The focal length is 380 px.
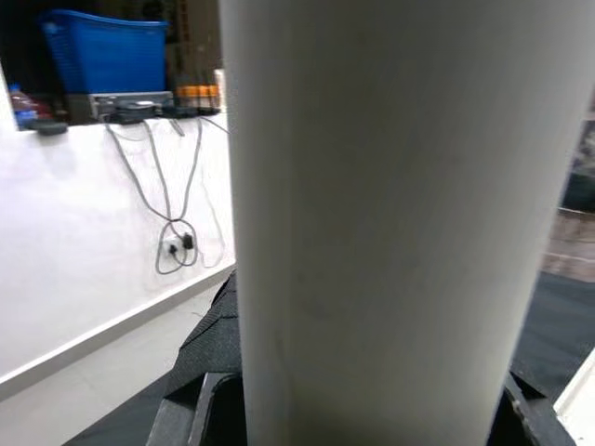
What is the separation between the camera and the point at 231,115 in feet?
0.17

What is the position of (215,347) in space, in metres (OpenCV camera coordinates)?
(-0.016, 0.024, 0.069)

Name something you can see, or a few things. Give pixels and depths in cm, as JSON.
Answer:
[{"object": "leg", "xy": [391, 204], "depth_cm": 4.7}]

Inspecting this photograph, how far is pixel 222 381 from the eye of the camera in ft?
0.21

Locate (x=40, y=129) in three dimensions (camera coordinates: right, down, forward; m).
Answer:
(-0.772, -0.267, 1.106)

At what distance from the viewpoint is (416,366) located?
2.22 inches

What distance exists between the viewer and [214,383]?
0.208ft

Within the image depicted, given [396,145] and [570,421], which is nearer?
[396,145]

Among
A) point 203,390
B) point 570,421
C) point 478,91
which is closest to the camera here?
point 478,91

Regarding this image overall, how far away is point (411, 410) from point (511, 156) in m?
0.04

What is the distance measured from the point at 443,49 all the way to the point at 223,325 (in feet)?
0.19

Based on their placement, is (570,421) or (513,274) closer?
(513,274)

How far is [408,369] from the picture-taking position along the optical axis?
57mm

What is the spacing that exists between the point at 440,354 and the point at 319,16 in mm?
48

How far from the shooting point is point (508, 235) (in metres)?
0.05

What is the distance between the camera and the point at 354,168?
0.04 meters

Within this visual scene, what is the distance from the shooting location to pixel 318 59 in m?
0.04
